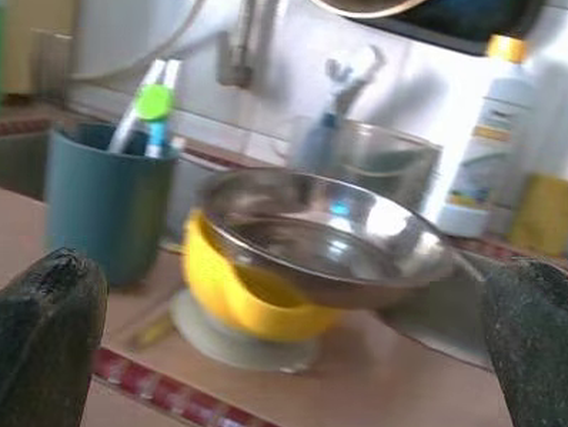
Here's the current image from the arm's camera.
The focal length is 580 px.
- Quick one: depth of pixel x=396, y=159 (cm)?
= 66.9
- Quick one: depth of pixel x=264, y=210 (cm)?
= 36.1
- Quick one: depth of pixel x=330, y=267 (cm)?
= 32.8
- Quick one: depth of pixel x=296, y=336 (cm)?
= 29.5
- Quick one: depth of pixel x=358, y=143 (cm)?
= 67.5
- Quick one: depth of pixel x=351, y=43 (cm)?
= 77.2
